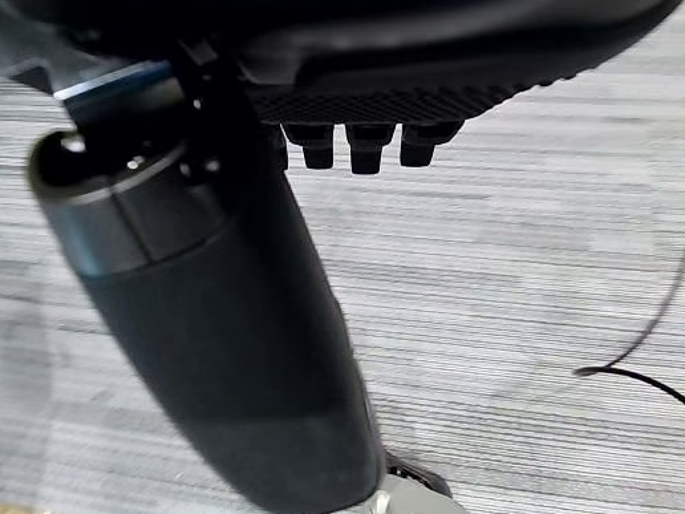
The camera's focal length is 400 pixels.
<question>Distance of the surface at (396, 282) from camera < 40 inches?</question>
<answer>yes</answer>
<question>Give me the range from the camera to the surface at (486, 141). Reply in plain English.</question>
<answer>The surface at (486, 141) has a depth from the camera of 28.7 inches.</answer>
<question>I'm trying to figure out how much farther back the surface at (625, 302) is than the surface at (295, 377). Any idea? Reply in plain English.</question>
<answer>Along the optical axis, the surface at (625, 302) is offset behind the surface at (295, 377) by 21.8 inches.</answer>
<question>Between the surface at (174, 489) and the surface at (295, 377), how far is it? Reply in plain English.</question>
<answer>From the surface at (295, 377) to the surface at (174, 489) it is 26.4 inches.</answer>
